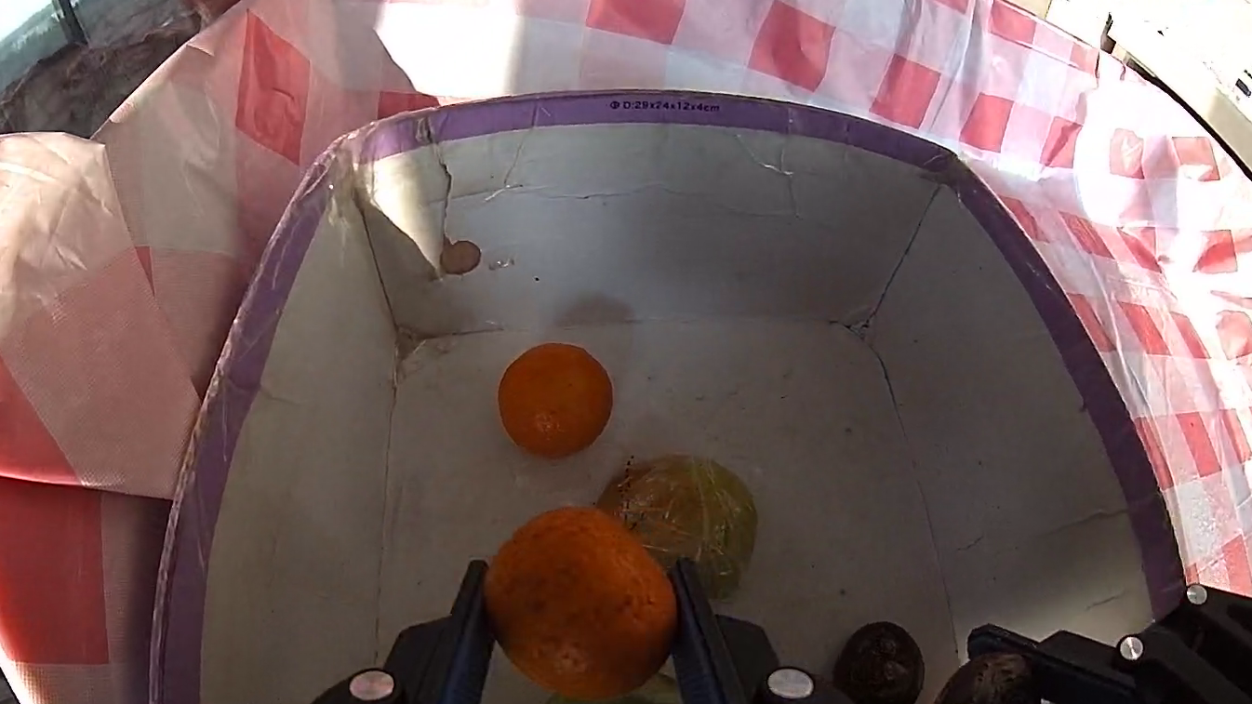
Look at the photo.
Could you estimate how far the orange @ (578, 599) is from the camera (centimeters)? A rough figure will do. 10 centimeters.
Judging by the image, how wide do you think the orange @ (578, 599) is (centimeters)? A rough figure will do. About 4 centimeters.
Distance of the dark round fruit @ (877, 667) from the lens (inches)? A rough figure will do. It's roughly 7 inches from the lens.
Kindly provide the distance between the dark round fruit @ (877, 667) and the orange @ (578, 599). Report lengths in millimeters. About 146 millimeters.
